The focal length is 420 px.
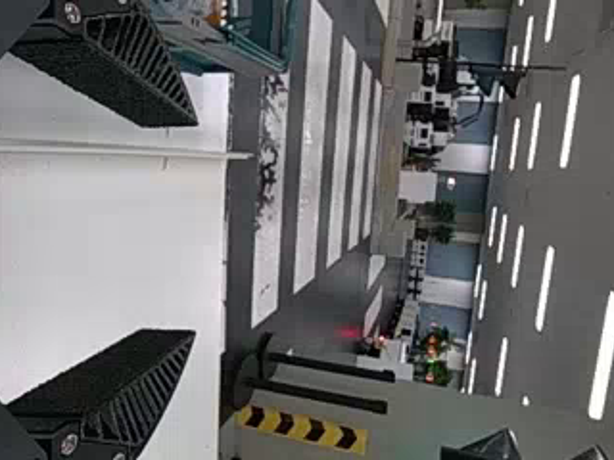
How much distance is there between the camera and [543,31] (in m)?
7.594

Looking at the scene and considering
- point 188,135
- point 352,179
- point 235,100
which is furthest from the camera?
point 352,179

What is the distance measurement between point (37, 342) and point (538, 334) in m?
6.696

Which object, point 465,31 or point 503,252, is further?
point 465,31

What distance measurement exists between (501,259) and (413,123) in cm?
394.1

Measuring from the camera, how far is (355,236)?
5426 millimetres

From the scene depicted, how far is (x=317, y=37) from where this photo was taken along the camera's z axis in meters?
3.170

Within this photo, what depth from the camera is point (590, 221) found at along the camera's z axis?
170.65 inches

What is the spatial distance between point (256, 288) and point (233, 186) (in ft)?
2.397

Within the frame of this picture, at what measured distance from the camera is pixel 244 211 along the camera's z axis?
7.767ft

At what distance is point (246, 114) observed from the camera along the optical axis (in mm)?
2254

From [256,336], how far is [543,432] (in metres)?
1.890

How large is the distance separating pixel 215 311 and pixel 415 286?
14.115m

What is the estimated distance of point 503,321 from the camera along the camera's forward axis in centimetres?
840.6

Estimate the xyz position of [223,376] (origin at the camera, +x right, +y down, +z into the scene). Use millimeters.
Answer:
(-456, 814, 2347)

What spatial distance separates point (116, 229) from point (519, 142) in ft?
33.440

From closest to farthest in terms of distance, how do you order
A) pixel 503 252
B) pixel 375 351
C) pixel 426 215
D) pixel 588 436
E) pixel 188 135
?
pixel 188 135
pixel 588 436
pixel 375 351
pixel 503 252
pixel 426 215

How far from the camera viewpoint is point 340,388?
2.924 metres

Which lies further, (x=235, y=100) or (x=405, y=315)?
(x=405, y=315)

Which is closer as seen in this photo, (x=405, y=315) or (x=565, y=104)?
(x=565, y=104)

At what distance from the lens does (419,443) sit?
2.349m

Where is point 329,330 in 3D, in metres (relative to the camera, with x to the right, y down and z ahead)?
(0.254, 1.123, 4.636)

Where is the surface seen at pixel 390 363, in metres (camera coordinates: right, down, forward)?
(1.299, 2.069, 6.360)
